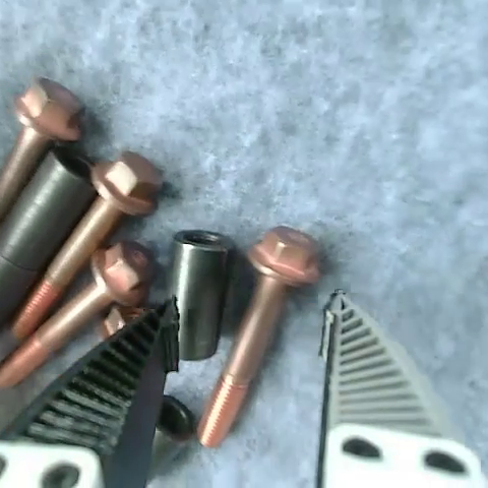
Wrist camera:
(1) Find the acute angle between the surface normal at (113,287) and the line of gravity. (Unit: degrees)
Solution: 13
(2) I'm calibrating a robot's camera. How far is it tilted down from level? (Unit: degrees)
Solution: 74
